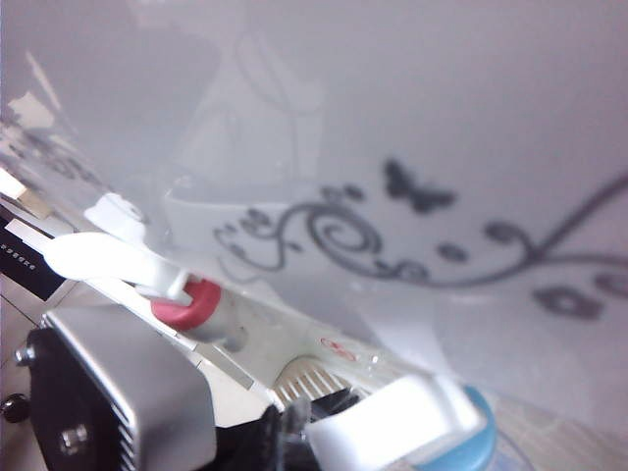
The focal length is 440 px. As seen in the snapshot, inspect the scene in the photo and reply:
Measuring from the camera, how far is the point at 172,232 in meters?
0.099

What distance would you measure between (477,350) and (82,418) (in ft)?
0.293

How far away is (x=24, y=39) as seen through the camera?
0.209 feet

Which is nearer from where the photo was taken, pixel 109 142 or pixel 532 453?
pixel 109 142

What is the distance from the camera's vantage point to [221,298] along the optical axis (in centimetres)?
17.5

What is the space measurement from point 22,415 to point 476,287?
1482 millimetres

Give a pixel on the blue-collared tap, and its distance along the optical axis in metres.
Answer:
[476, 444], 0.104 metres

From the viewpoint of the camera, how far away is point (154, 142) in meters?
0.067

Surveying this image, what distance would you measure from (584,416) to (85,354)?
10.4 centimetres

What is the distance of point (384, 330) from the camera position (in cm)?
7.8

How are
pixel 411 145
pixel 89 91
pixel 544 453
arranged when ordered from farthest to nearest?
1. pixel 544 453
2. pixel 89 91
3. pixel 411 145

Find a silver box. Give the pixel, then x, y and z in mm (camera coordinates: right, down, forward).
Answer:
[123,393], at (-44, 36, 100)

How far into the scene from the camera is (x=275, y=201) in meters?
0.061

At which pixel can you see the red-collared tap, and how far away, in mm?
(191, 301), 163 mm

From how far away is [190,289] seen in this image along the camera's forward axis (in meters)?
0.163

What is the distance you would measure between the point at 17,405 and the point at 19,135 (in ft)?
4.542

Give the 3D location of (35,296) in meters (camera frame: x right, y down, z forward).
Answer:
(-0.950, 0.210, 1.501)

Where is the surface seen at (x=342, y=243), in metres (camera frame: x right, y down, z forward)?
(0.003, 0.001, 0.061)

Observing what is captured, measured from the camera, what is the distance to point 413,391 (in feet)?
0.318
